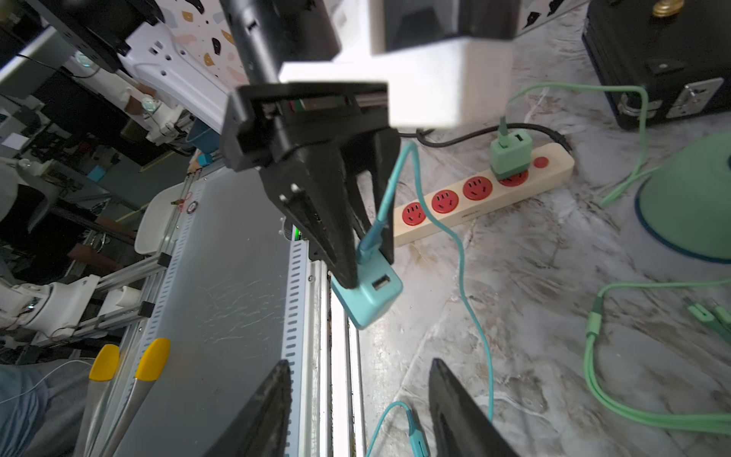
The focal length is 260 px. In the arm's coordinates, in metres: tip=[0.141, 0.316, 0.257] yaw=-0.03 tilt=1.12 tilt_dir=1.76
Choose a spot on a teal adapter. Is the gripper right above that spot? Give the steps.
Teal adapter: at (371, 297)
Spot straight below the gripper: (451, 403)
Offset right in the image ≈ -0.008 m
Offset up in the image ≈ 0.039 m
Image right, in the arm's axes = (cos(yaw), sin(yaw)) = (cos(-0.03), sin(-0.03)) = (1.000, -0.030)
Image up, in the arm's axes = (-sin(yaw), cos(yaw)) = (0.030, 1.000)
Move = offset right · image right + offset up · image up = -0.008 · (1.000, -0.030) + 0.039 · (0.030, 1.000) = (-0.007, 0.039) m
New position = tip + move = (0.141, 0.316) + (-0.007, 0.039) = (0.134, 0.355) m
Distance to move = √((-0.007)² + 0.039²) = 0.040 m
Lined up (within 0.02 m)? 0.040 ≥ 0.02, so no
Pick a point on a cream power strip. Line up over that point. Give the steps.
Cream power strip: at (474, 194)
Spot straight below the gripper: (451, 403)
Offset right in the image ≈ 0.076 m
Offset up in the image ≈ 0.217 m
Image right, in the arm's axes = (cos(yaw), sin(yaw)) = (cos(-0.03), sin(-0.03)) = (1.000, -0.030)
Image up, in the arm's axes = (-sin(yaw), cos(yaw)) = (0.030, 1.000)
Move = offset right · image right + offset up · image up = 0.076 · (1.000, -0.030) + 0.217 · (0.030, 1.000) = (0.083, 0.215) m
New position = tip + move = (0.141, 0.316) + (0.083, 0.215) = (0.224, 0.531) m
Distance to move = √(0.083² + 0.215²) = 0.230 m
Already lined up (within 0.02 m)? 0.230 ≥ 0.02, so no
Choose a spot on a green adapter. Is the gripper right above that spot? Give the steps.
Green adapter: at (510, 154)
Spot straight below the gripper: (451, 403)
Offset right in the image ≈ 0.121 m
Offset up in the image ≈ 0.228 m
Image right, in the arm's axes = (cos(yaw), sin(yaw)) = (cos(-0.03), sin(-0.03)) = (1.000, -0.030)
Image up, in the arm's axes = (-sin(yaw), cos(yaw)) = (0.030, 1.000)
Move = offset right · image right + offset up · image up = 0.121 · (1.000, -0.030) + 0.228 · (0.030, 1.000) = (0.128, 0.224) m
New position = tip + move = (0.141, 0.316) + (0.128, 0.224) = (0.269, 0.540) m
Distance to move = √(0.128² + 0.224²) = 0.258 m
Lined up (within 0.02 m)? 0.258 ≥ 0.02, so no
